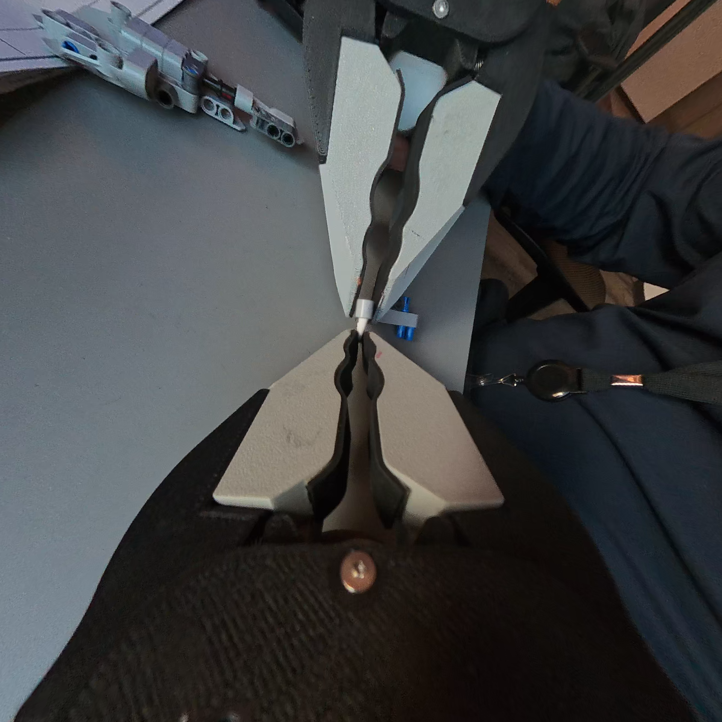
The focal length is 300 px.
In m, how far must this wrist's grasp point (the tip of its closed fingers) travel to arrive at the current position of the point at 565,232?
0.307

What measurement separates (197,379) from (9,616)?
0.266 ft

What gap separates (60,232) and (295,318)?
93mm

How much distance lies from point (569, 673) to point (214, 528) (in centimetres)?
6.0

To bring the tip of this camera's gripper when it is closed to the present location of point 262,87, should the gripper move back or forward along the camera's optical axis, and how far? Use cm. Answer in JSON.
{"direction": "forward", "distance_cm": 3.0}

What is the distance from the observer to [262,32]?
0.194 m

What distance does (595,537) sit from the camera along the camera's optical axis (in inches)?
7.43

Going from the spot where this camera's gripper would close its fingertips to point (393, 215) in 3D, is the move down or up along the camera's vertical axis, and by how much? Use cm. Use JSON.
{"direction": "up", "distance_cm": 8.1}

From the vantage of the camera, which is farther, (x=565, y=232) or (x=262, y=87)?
(x=565, y=232)

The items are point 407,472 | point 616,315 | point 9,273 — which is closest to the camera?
point 407,472

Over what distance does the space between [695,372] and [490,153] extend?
186mm

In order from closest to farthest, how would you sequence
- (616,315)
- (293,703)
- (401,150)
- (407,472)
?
(293,703)
(407,472)
(401,150)
(616,315)

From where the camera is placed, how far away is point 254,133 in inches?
6.71

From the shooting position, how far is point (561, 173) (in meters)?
0.272

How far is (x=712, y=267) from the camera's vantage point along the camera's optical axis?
231 mm

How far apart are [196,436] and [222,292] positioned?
0.064 metres

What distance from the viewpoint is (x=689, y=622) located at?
15.8 cm

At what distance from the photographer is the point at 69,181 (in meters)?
0.120

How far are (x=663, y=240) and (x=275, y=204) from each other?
1.184 feet

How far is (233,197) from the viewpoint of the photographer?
0.504 feet

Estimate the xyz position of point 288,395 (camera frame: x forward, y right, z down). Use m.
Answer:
(0.093, -0.022, 0.010)

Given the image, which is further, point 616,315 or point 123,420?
point 616,315

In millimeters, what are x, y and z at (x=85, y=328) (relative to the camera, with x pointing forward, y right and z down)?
(110, -100, -12)

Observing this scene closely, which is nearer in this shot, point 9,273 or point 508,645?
point 508,645

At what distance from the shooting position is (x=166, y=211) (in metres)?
0.135

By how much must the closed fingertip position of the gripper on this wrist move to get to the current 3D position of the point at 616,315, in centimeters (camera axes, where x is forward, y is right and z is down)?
(9.9, 21.2, -2.3)

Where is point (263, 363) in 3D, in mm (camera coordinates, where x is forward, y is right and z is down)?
(139, -45, 1)
